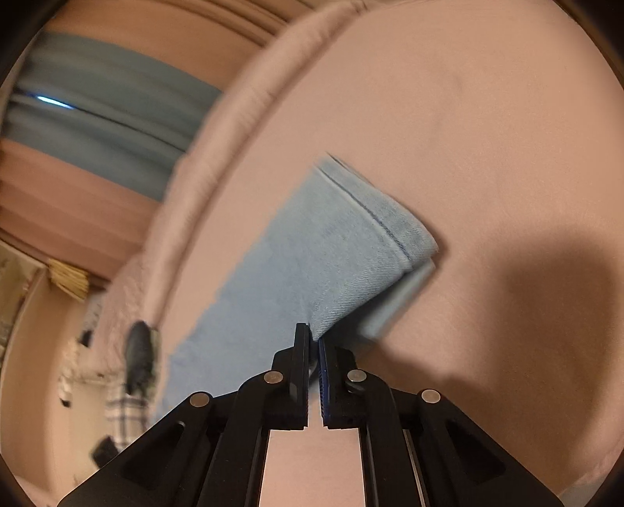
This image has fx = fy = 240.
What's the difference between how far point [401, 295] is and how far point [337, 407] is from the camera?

42 mm

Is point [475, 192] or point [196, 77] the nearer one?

point [475, 192]

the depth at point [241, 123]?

481 mm

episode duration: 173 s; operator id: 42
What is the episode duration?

The episode duration is 173 seconds.

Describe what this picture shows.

A black two-jawed gripper is holding a light blue denim garment over a pinkish, padded surface, with curtains and some household items in the background.

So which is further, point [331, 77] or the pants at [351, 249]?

point [331, 77]

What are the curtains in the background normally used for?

Covering a window

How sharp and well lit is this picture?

The picture is somewhat soft and blurry, with warm, fairly dim light and a dark shadow on the right.

